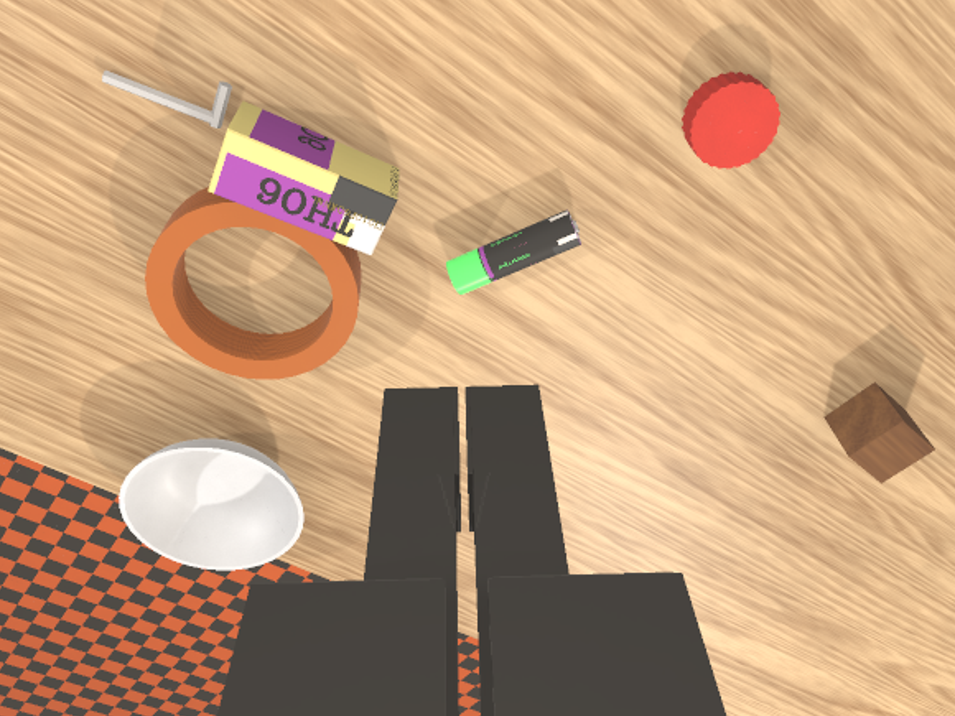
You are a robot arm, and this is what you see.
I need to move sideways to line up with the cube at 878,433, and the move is nine inches right.
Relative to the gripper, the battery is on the right.
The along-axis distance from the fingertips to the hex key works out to ten inches.
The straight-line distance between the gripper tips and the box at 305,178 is ten inches.
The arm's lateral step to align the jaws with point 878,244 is nine inches right.
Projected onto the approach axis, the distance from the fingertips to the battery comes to ten inches.
